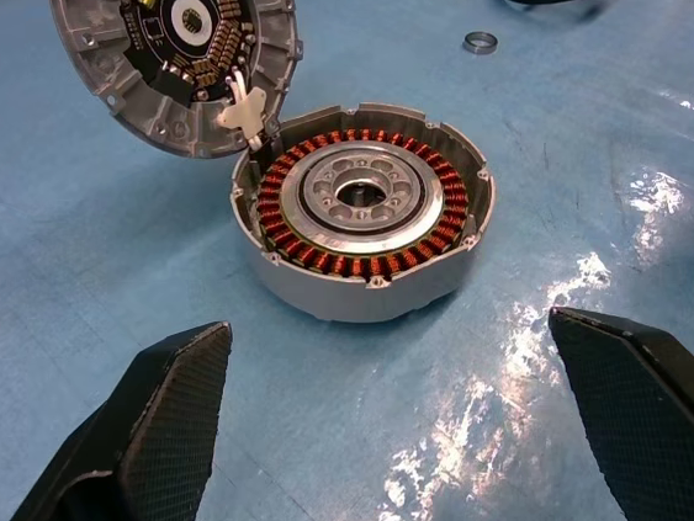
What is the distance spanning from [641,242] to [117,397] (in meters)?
0.23

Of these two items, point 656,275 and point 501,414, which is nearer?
point 501,414

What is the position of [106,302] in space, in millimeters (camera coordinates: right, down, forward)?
(-102, 18, 205)

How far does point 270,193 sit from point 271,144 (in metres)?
0.03

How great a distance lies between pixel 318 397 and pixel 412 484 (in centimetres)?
4.3

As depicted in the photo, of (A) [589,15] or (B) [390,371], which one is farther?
(A) [589,15]

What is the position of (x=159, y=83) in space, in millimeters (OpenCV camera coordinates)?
(-66, -62, 170)

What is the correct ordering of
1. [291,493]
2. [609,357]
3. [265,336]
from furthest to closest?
1. [265,336]
2. [291,493]
3. [609,357]

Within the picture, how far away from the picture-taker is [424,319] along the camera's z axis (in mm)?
193

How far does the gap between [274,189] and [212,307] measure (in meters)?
0.06

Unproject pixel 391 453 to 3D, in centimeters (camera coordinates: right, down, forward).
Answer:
(1.5, 6.5, 16.2)

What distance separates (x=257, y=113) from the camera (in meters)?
0.19

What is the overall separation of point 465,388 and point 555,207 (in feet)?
0.35

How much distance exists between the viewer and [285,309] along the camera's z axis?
0.651 ft

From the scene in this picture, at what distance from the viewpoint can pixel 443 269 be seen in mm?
172

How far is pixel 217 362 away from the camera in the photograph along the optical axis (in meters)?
0.10

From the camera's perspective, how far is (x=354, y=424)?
0.554 ft

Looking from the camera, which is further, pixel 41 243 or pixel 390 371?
pixel 41 243

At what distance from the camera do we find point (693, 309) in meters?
0.20

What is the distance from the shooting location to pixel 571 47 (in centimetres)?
32.9

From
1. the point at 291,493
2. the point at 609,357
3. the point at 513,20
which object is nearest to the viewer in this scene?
the point at 609,357

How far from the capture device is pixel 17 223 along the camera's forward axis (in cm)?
23.1
